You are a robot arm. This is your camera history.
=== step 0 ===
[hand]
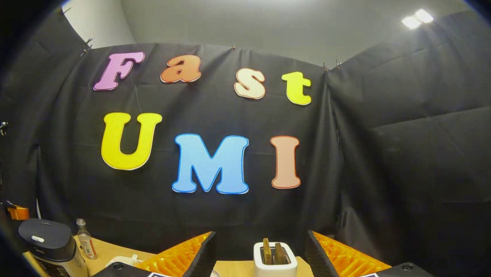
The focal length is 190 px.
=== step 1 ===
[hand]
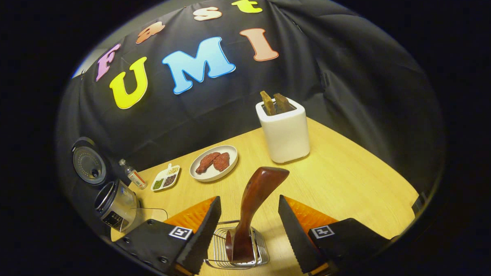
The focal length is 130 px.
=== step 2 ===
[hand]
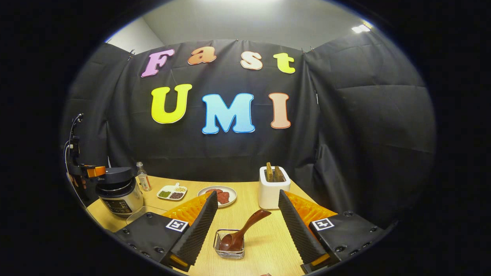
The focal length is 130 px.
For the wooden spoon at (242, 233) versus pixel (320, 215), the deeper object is the wooden spoon at (242, 233).
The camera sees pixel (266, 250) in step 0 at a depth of 42.5 centimeters.
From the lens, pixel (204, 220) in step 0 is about 78.0 centimeters away.
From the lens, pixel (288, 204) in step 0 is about 89.7 centimeters away.
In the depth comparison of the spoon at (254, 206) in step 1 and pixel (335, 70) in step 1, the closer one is the spoon at (254, 206) in step 1.
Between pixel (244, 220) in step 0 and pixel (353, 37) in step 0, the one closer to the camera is pixel (244, 220) in step 0.
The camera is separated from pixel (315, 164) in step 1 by 30.8 centimeters.
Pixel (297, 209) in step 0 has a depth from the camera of 90.1 centimeters.
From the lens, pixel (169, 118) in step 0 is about 88.6 centimeters away.
